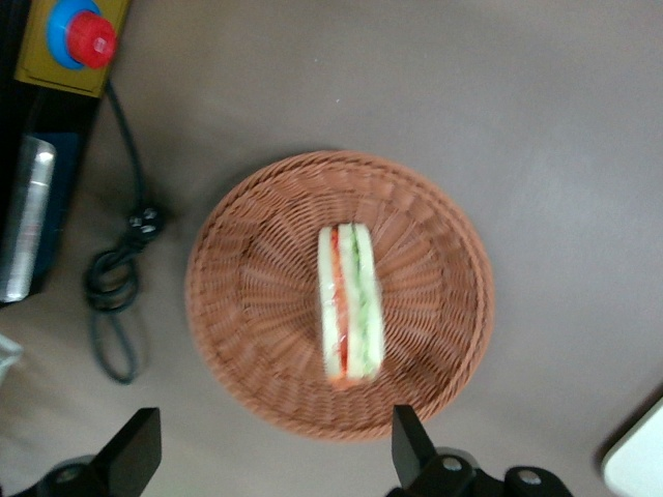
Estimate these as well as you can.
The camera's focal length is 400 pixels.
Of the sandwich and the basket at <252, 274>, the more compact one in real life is the sandwich.
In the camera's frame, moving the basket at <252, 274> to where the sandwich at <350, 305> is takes 10.0 centimetres to the right, 2.2 centimetres down and 8.3 centimetres back.
